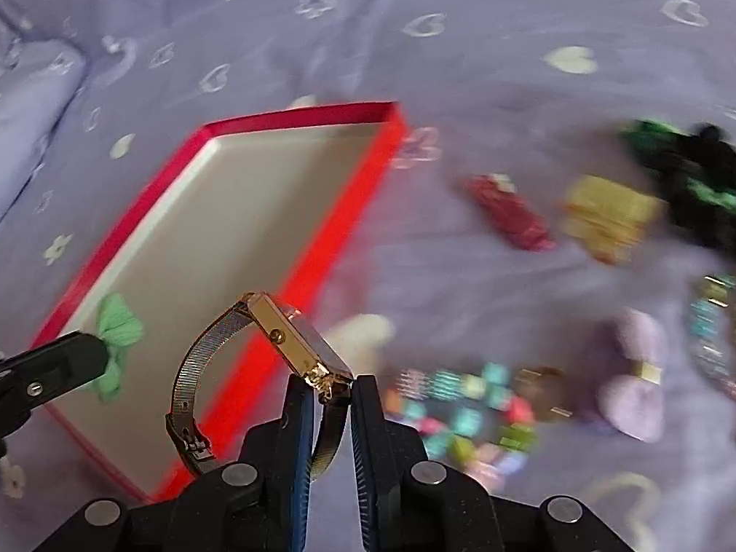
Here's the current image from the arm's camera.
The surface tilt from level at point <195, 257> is 4 degrees.
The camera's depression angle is 51 degrees.
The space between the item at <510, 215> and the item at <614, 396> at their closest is 5.5 cm.
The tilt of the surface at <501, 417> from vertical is 84 degrees.
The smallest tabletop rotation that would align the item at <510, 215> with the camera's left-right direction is 71 degrees.
